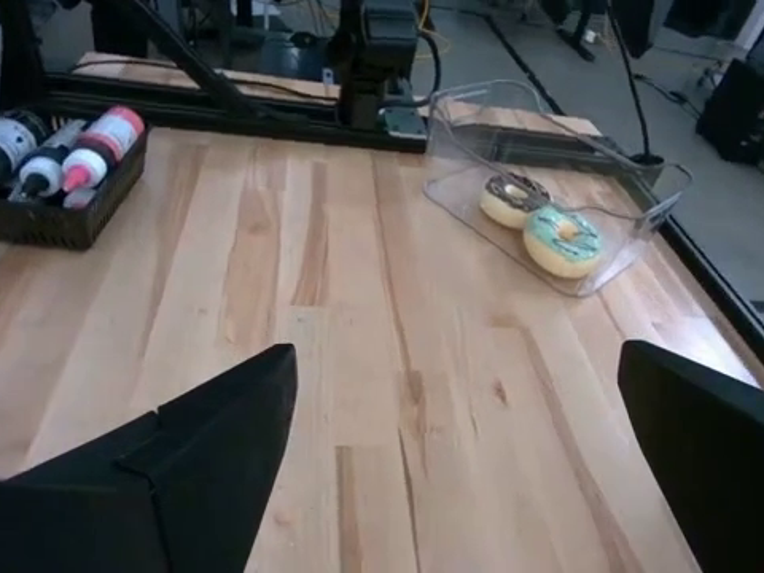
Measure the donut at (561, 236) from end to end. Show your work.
Physical size: about 7.7 cm
Endpoints: (524, 230), (598, 255)
Apparent size = sqrt((598 - 524)^2 + (255 - 230)^2) = 78 px
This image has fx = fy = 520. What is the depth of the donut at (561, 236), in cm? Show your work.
Distance from the camera = focal length * physical size / apparent size = 520 * 7.7 / 78 = 51.3 cm
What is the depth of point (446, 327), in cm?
44.5
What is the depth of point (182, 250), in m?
0.45
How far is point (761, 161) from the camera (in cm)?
329.3
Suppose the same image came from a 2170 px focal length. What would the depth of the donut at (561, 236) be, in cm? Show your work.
Distance from the camera = focal length * physical size / apparent size = 2170 * 7.7 / 78 = 214.2 cm
